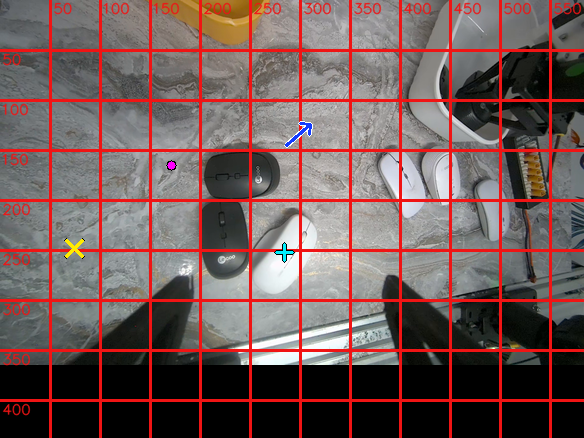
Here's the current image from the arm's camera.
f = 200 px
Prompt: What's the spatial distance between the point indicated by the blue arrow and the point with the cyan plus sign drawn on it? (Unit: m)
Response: 0.176 m

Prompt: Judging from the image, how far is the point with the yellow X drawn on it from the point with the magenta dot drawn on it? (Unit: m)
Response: 0.139 m

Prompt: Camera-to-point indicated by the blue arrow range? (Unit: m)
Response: 0.310 m

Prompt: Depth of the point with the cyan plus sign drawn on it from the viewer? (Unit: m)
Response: 0.270 m

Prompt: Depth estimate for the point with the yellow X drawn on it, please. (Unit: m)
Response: 0.238 m

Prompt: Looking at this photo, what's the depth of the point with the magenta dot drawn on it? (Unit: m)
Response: 0.264 m

